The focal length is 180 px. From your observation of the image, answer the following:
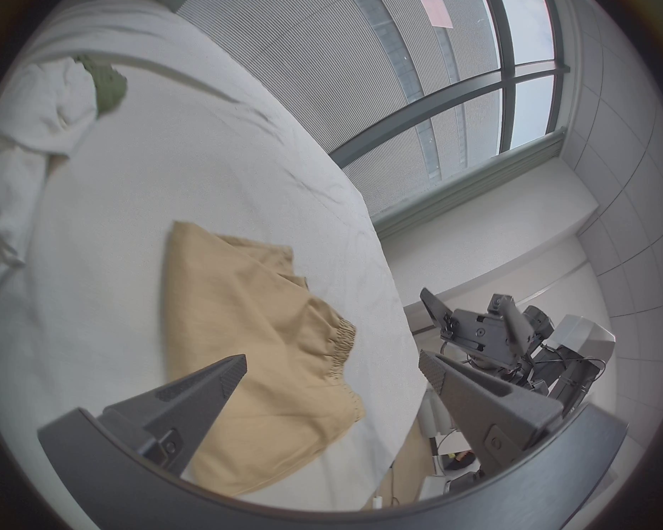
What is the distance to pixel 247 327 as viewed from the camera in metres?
0.16

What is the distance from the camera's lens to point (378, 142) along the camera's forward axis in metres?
1.08

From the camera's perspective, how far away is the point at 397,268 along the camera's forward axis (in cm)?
186.6

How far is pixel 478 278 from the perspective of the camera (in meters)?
1.53

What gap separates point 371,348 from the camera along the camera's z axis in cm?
44.4

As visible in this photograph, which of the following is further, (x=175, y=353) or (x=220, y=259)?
(x=220, y=259)

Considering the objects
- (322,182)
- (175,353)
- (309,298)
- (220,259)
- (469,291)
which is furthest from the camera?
(469,291)

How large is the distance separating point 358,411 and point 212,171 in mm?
402

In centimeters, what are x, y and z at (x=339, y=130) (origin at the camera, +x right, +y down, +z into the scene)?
(6.0, -91.8, 108.0)

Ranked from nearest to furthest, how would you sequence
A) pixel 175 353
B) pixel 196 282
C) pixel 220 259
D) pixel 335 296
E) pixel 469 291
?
pixel 175 353, pixel 196 282, pixel 220 259, pixel 335 296, pixel 469 291

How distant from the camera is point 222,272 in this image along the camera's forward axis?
165mm

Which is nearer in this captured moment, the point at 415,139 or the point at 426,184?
the point at 415,139

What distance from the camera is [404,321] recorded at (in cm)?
90.6

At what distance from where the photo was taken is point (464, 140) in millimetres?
1110

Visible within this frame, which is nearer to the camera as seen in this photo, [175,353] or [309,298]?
[175,353]

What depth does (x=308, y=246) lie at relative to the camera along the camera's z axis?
38.6 centimetres

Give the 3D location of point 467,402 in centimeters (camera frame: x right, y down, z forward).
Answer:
(4.8, 4.9, 4.6)

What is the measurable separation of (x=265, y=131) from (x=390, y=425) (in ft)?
2.79

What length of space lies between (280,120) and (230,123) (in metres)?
0.38

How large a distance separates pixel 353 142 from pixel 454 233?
1.30 meters

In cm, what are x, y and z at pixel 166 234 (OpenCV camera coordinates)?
(-17.2, -3.1, 15.0)

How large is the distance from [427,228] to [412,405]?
1681mm

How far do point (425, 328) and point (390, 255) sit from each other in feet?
3.49
